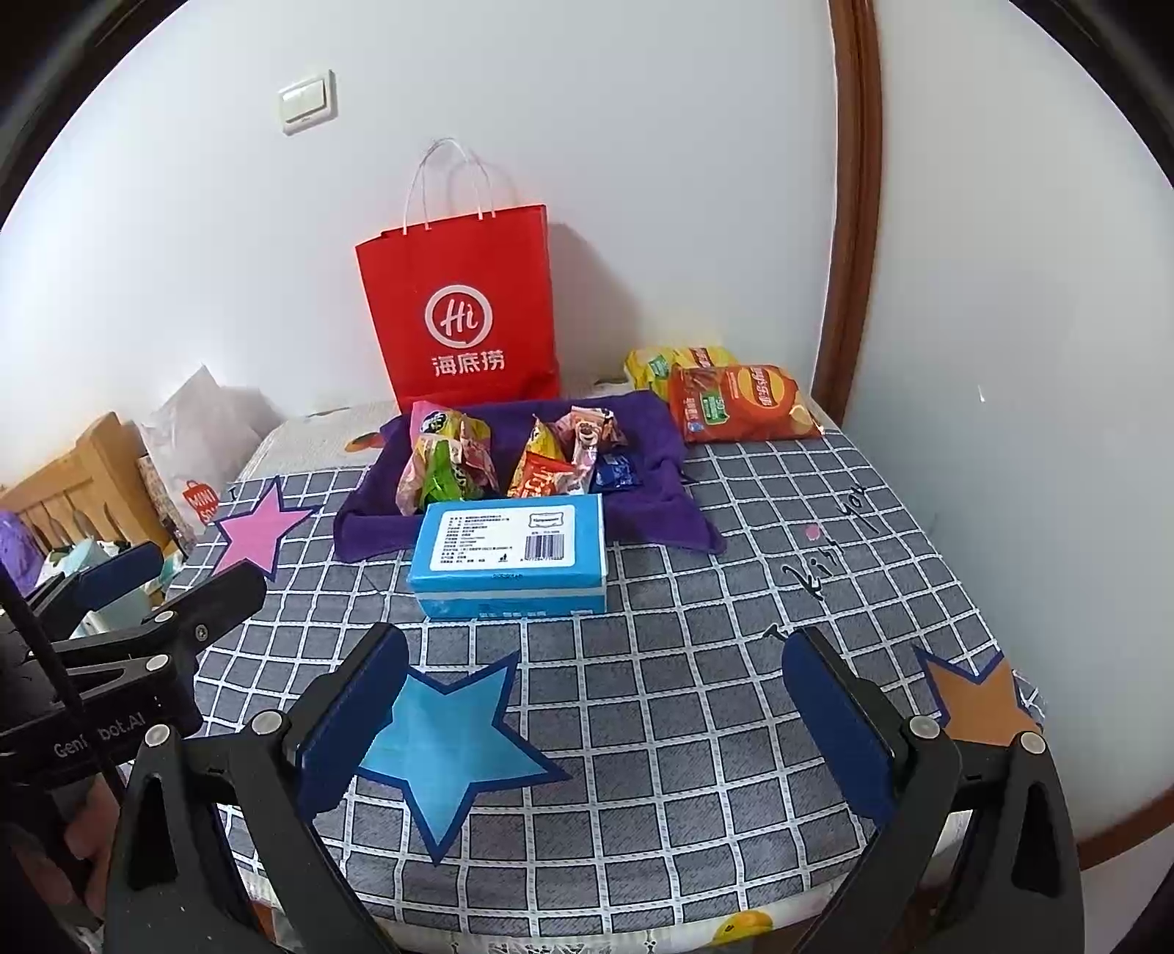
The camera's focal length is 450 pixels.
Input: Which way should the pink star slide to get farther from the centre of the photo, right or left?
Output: left
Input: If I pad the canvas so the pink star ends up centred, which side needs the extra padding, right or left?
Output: left
